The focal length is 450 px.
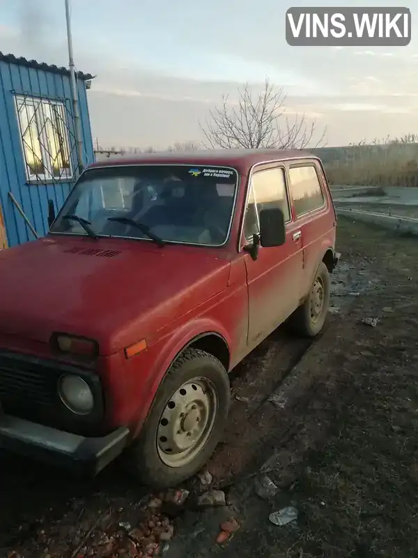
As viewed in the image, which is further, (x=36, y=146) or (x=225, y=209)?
(x=36, y=146)

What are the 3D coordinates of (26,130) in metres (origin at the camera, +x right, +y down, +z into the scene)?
(-3.14, -2.56, 7.84)

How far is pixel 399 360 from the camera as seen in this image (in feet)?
15.1

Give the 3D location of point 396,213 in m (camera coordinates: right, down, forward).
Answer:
(5.68, -2.00, 13.79)

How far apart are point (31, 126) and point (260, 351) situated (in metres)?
5.84

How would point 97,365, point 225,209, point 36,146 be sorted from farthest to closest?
point 36,146 > point 225,209 > point 97,365

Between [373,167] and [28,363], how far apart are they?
958 inches

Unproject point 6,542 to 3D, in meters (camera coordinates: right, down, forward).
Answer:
(-1.09, 1.42, 2.45)

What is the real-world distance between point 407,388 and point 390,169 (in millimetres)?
20432

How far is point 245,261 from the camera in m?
3.36

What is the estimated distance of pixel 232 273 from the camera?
319 cm

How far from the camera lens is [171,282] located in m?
2.76

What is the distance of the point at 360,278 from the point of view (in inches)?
305

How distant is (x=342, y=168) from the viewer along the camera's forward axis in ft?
85.1

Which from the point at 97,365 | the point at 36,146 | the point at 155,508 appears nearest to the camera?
the point at 97,365

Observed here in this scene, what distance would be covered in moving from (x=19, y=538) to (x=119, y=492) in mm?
605

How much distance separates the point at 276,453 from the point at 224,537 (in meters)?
0.82

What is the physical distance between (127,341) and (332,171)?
25.6 meters

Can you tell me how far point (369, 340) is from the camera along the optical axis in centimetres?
514

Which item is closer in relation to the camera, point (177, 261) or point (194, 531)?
point (194, 531)

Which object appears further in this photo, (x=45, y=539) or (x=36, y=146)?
(x=36, y=146)

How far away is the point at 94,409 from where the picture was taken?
2.27 metres

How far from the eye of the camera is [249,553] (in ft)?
7.88
